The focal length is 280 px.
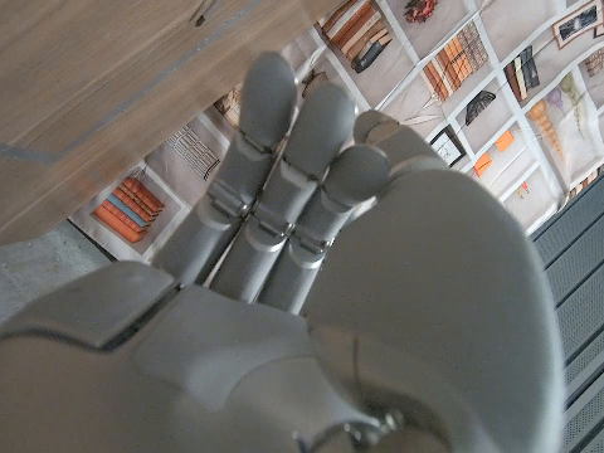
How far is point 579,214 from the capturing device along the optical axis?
167.7 centimetres

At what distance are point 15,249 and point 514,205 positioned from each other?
1.253 m

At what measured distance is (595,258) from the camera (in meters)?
1.458

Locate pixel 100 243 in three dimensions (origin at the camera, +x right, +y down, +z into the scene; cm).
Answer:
(-49.1, 4.0, 68.6)

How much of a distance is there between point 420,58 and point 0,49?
79.6 cm

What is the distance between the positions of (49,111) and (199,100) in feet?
1.023

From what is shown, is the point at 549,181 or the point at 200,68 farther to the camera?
the point at 549,181

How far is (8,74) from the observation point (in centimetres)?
24.9

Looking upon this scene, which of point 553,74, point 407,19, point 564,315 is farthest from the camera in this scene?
point 564,315

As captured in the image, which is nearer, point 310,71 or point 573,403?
point 310,71

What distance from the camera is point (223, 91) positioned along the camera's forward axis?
2.150 ft

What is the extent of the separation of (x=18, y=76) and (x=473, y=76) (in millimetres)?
920

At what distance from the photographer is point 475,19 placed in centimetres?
74.1

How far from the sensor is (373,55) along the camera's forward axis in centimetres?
71.9

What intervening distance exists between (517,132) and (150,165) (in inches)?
40.11

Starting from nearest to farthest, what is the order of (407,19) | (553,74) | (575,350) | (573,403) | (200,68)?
1. (200,68)
2. (407,19)
3. (553,74)
4. (573,403)
5. (575,350)

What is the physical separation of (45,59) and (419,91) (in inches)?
29.84

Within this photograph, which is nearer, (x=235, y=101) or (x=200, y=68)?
(x=200, y=68)

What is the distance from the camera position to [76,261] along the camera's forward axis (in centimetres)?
65.0

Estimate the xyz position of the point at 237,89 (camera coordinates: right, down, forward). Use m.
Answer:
(-0.157, -0.305, 0.692)

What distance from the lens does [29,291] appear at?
19.74 inches

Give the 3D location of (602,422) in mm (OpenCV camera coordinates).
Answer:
(1222, 738, 1096)

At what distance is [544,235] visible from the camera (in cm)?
165.5
